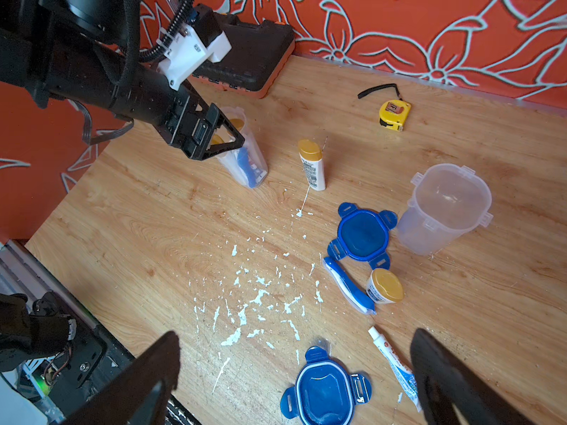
sensor-to-loose tube at (394, 363) distance (cm) ... 32.2
camera range to the spot at (497, 28) (cm) ... 39.4
distance from camera to the spot at (535, 180) (cm) ... 37.5
the standing bottle at (312, 165) observed depth (cm) ... 38.2
further back: the spot at (138, 341) or the spot at (500, 236) ... spot at (138, 341)
nearer to lens (the spot at (175, 238) / the spot at (352, 207)) ... spot at (352, 207)
